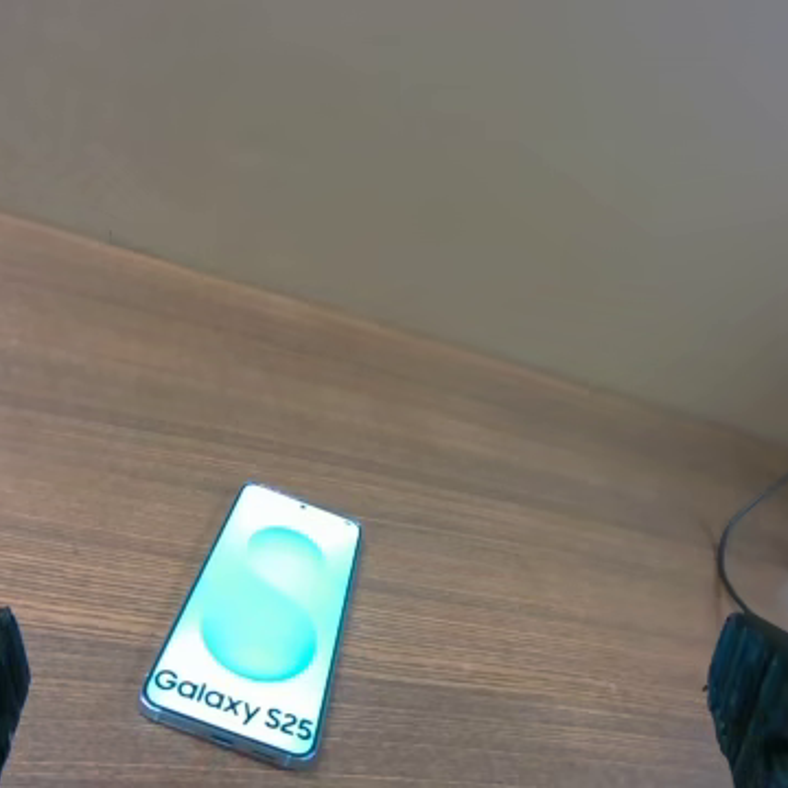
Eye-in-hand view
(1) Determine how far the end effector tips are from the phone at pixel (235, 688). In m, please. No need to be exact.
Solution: I'd put it at 0.21 m.
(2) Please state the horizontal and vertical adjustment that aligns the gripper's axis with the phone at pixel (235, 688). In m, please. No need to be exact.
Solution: Go 0.06 m to the left and 0.15 m down.
